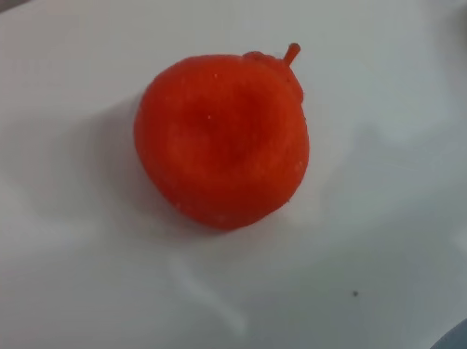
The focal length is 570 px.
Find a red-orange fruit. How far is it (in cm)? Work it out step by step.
Pixel: (222, 139)
Edges: (211, 55), (233, 229)
Span in the image = √((233 − 211)² + (229 − 55)²) = 175 px
Real span ≈ 8.1 cm
Distance from the camera = focal length × real span ÷ span in the image = 570 × 8.1 ÷ 175 = 26.4 cm
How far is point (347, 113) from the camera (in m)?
0.319
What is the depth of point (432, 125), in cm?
32.5
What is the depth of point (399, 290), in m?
0.295
